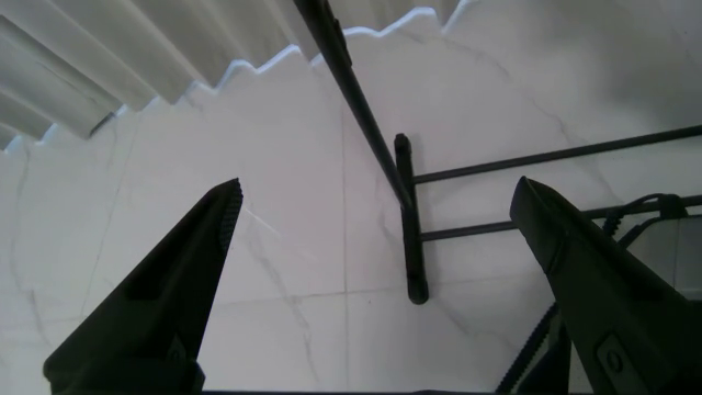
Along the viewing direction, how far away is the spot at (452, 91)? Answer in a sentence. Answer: The camera is 92.0 cm from the spot at (452, 91).
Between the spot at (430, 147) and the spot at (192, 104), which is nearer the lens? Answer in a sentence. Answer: That would be the spot at (430, 147).
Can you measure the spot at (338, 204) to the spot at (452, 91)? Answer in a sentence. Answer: The distance is about 41.5 cm.
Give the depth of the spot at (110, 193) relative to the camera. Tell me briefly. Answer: Somewhere near 116.5 cm.
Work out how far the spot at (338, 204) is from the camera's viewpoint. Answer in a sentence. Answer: The spot at (338, 204) sits about 88.7 cm away.
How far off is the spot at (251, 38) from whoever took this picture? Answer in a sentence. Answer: It's 109.1 cm away.
